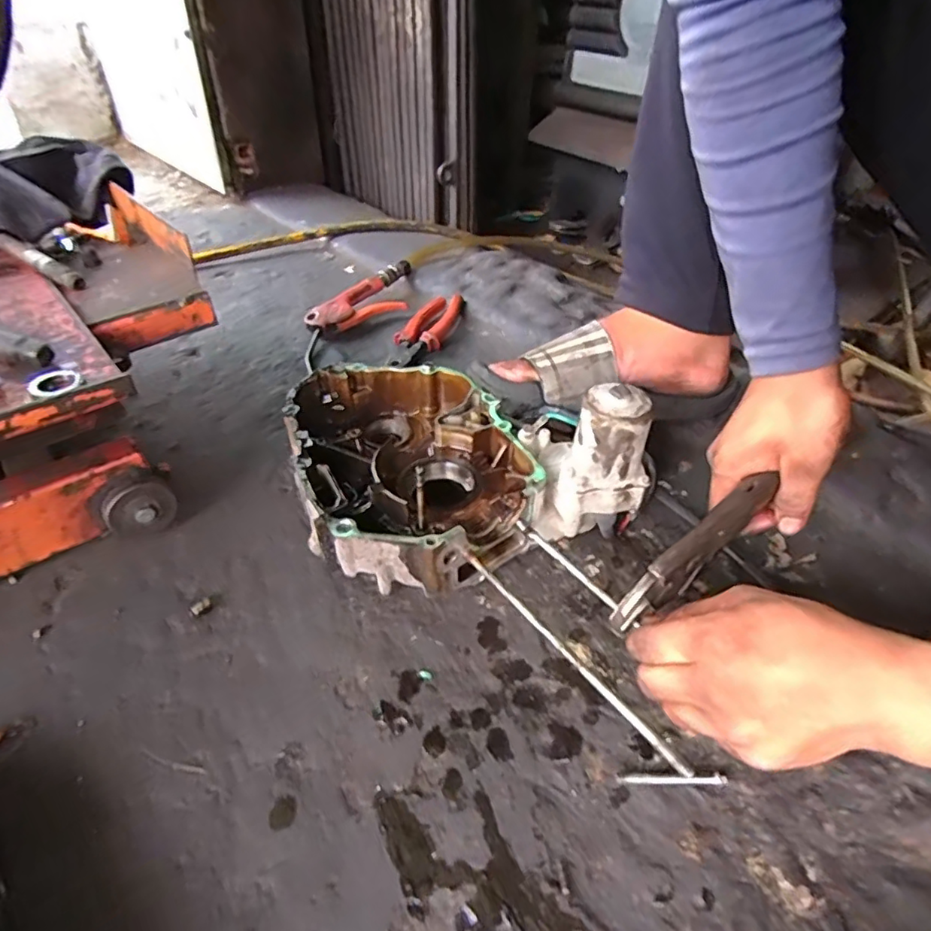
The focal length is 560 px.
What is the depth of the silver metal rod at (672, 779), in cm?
32.4
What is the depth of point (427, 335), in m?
0.68
